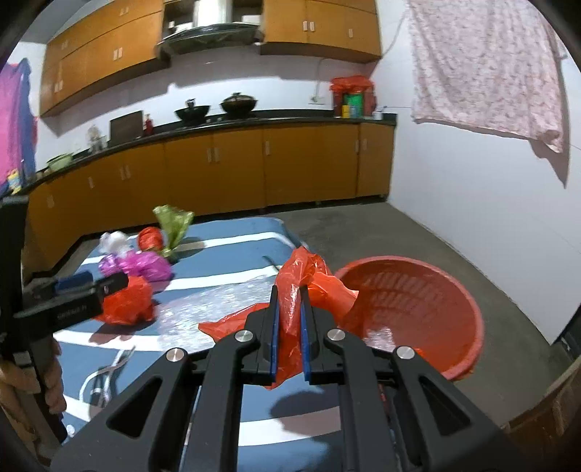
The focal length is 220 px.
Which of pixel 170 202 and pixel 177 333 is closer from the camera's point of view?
pixel 177 333

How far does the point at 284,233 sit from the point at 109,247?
17.86 inches

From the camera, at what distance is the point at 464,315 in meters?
0.289

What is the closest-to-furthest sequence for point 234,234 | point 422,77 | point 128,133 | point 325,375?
point 325,375
point 234,234
point 422,77
point 128,133

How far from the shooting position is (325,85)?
6.211 feet

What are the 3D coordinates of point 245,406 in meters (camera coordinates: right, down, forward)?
(-0.048, 0.180, 0.184)

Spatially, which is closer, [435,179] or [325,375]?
[325,375]

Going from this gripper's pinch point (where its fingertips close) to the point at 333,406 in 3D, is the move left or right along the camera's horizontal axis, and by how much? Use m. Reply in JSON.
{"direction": "right", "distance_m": 0.044}

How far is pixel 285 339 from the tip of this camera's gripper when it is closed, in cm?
3.3

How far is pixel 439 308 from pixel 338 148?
5.234 feet

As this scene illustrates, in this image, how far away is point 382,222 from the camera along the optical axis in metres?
1.688

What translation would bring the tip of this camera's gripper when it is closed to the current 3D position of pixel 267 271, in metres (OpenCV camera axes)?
(-0.041, 0.025, 0.260)

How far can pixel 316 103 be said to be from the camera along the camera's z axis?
197.5 cm

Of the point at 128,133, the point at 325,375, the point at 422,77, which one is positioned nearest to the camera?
the point at 325,375

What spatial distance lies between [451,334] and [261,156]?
1.615 m

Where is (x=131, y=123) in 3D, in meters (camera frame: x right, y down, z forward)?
(-1.571, -1.113, 1.582)

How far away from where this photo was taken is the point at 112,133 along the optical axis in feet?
5.059

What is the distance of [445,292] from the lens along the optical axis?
0.352 m

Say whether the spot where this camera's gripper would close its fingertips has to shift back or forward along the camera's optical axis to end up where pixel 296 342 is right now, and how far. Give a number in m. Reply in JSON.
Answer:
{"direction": "back", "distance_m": 0.032}

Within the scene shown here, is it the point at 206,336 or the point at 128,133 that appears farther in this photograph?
the point at 128,133

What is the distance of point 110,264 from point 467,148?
169.9 cm

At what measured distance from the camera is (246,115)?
1.682 m

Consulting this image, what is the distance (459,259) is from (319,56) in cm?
221.5

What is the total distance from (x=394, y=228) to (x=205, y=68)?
2230 mm

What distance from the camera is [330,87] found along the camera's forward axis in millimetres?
1851

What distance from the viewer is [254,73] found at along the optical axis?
1.714 m

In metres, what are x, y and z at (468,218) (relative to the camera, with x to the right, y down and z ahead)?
(1.160, -0.117, 1.116)
